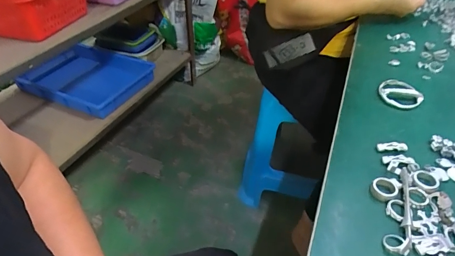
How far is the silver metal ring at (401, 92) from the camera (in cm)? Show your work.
Opposite edges: (378, 85), (420, 103)
Physical size ≈ 7.0 cm
Size in pixels = √((420 - 378)² + (103 - 85)²) = 46 px
Focal length ≈ 310 px
Distance = focal length × physical size / size in pixels = 310 × 7.0 / 46 = 47.2 cm
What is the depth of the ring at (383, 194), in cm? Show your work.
Opposite edges: (369, 189), (399, 189)
Physical size ≈ 3.2 cm
Size in pixels = 399 - 369 = 30 px
Distance = focal length × physical size / size in pixels = 310 × 3.2 / 30 = 33.1 cm
